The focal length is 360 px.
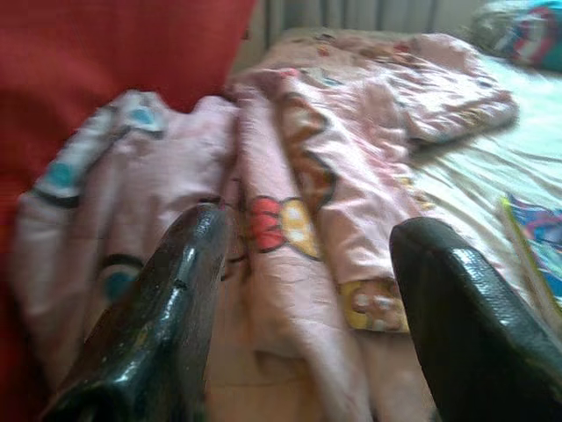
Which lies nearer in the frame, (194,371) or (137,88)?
(194,371)

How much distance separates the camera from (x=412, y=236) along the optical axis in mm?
88

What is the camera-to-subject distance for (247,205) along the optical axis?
30.8cm

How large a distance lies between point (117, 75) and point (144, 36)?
1.96 inches

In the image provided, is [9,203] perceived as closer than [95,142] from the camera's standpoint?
Yes

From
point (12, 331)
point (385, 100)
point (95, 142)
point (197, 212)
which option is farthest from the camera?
point (385, 100)

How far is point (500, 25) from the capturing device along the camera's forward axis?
1063 mm

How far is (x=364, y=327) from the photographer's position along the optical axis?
0.866ft

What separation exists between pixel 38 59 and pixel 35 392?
27.5 centimetres

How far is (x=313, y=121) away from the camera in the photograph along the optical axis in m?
0.377

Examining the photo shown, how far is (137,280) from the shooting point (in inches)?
2.60

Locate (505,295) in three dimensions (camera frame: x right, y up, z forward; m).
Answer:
(0.040, -0.015, 0.062)

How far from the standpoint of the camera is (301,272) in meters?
0.274

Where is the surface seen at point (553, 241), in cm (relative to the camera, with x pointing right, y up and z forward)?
(30.0, -3.3, 38.6)

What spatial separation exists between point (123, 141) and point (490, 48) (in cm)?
120.6

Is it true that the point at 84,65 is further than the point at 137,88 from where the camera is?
No

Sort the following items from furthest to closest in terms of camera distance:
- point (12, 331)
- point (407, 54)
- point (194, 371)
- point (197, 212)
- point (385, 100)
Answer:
point (407, 54) → point (385, 100) → point (12, 331) → point (197, 212) → point (194, 371)

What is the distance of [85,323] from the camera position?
0.965ft

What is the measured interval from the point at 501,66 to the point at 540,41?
10.3cm

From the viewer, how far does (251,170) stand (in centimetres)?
32.8

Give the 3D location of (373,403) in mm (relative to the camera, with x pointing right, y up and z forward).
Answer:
(67, -142, 257)

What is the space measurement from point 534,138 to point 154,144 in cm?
65.4

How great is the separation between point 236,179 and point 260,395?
18.8 centimetres
